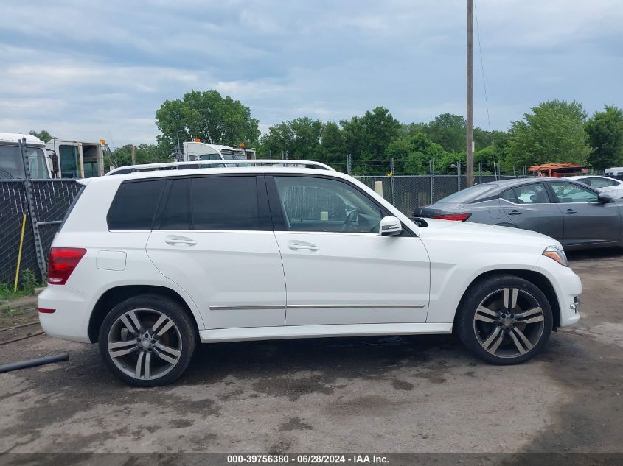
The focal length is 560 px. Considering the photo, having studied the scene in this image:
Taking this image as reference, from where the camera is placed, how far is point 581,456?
3227 millimetres

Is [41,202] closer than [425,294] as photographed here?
No

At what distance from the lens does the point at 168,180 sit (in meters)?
4.66

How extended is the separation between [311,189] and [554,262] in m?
2.16

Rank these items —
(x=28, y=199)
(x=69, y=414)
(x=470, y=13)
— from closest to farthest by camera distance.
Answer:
1. (x=69, y=414)
2. (x=28, y=199)
3. (x=470, y=13)

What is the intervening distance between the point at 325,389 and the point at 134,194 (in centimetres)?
222

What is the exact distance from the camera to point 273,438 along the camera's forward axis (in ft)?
11.6

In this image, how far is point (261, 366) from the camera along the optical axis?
494cm

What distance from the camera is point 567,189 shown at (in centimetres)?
984

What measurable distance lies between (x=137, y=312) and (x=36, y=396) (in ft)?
3.45

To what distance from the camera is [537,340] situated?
470cm

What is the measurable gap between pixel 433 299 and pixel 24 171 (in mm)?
6650

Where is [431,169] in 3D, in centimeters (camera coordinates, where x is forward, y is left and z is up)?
(1694, -366, 193)

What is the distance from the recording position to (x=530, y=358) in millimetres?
4734

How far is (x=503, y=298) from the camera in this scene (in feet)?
15.2

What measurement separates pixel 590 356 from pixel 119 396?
4.00m

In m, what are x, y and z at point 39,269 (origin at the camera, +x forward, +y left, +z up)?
(8.50, 4.16, -0.55)

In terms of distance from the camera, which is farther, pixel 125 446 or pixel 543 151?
pixel 543 151

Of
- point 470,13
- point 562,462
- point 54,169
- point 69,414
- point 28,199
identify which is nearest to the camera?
point 562,462

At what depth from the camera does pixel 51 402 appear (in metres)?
4.30

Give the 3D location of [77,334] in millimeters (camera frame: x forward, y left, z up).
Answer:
(4438, 1867, -813)

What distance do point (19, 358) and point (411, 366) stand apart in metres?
3.82

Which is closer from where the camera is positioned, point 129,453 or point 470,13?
point 129,453
